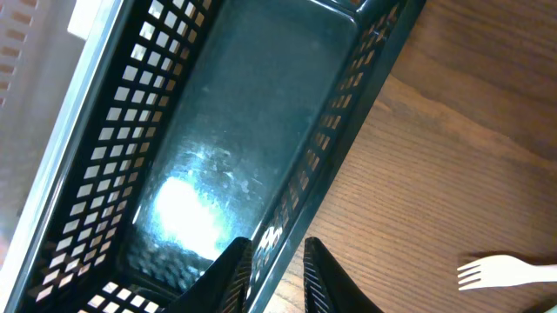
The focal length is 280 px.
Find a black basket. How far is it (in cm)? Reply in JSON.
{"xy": [223, 122], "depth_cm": 22.2}
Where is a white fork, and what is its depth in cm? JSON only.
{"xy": [498, 270], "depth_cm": 21.9}
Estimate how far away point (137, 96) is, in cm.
17.6
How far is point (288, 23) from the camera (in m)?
0.21
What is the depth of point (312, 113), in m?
0.22
